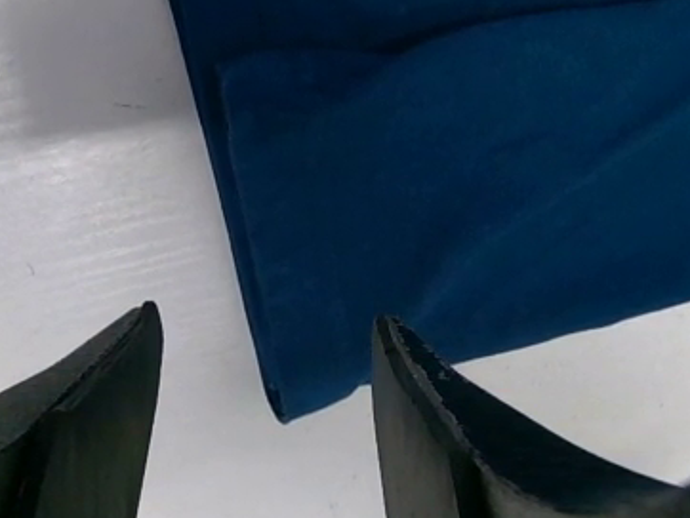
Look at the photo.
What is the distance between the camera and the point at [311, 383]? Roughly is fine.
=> I'd say 25 centimeters.
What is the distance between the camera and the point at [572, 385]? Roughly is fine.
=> I'd say 30 centimeters.
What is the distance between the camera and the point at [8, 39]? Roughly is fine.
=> I'd say 17 centimeters.
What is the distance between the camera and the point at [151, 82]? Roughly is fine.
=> I'd say 19 centimeters.
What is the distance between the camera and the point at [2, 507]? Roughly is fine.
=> I'd say 7 centimeters.
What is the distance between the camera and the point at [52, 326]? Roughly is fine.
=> I'd say 22 centimeters.
